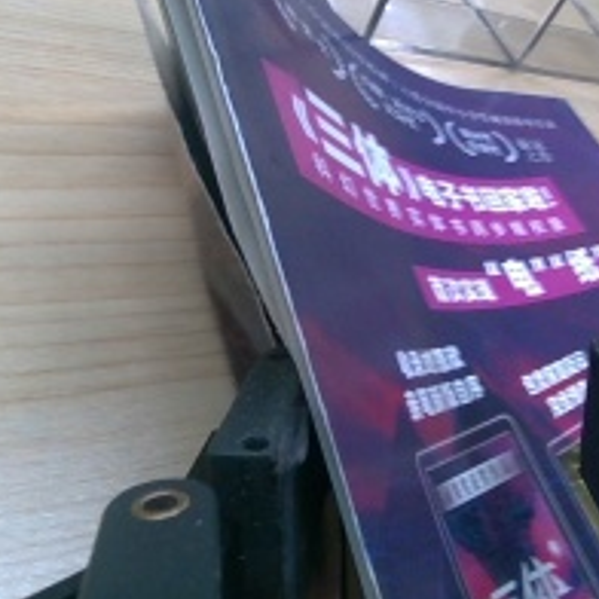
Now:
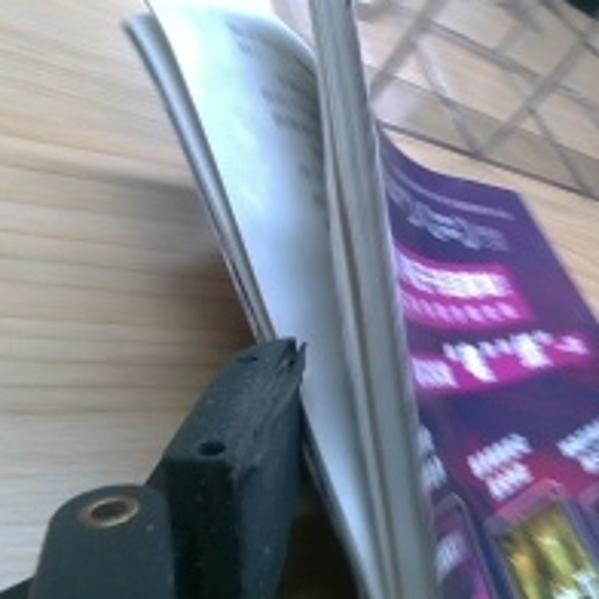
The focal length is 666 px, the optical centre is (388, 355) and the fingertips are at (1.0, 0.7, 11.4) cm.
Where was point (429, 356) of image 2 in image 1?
[467, 274]
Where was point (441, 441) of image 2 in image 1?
[484, 360]
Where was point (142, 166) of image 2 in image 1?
[142, 135]
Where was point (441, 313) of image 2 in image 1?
[479, 230]
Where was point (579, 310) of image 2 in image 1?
out of view
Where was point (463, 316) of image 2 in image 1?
[504, 231]
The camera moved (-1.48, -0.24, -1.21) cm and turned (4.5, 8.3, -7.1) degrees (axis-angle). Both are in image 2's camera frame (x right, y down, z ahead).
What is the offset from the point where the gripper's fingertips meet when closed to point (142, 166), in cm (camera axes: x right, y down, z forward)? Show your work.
Match in image 1: (142, 135)
Lens distortion: small
Corrected for the turn = (142, 135) rotated by (-4.5, -8.3, 7.1) degrees = (61, 144)
Shift in x = 61 − 142 = -81 px
Pixels from centre = 61 − 388 = -327 px
Depth = (focal length × move right − pixels from centre × move ahead) / shift = (666 × (-1.48) − (-327) × (-1.21)) / (-81) = (-985.68 − 395.67) / (-81) = -1381.35 / (-81) = 17.1 cm
Right of the camera = (x − centre x) × depth / focal length = (142 − 388) × 17.1 / 666 = -6.3 cm
Down from the camera = (y − centre y) × depth / focal length = (166 − 355) × 17.1 / 666 = -4.9 cm
Offset = (right, down, depth) − fingertips = (-6.3, -4.9, 17.1) − (1.0, 0.7, 11.4) = (-7.3, -5.6, 5.7) cm
If I closed now, would that point be between the fingertips? no
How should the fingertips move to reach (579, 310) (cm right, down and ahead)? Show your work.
Match in image 1: out of view, so can't triangulate
Depth ≈ 25.0 cm
Right of the camera = (x − centre x) × depth / focal length = (579 − 388) × 25.0 / 666 = 7.2 cm
Down from the camera = (y − centre y) × depth / focal length = (310 − 355) × 25.0 / 666 = -1.7 cm
Offset = (right, down, depth) − fingertips = (7.2, -1.7, 25.0) − (1.0, 0.7, 11.4) = (6.2, -2.4, 13.6) cm
If I closed now, would that point be between the fingertips? no
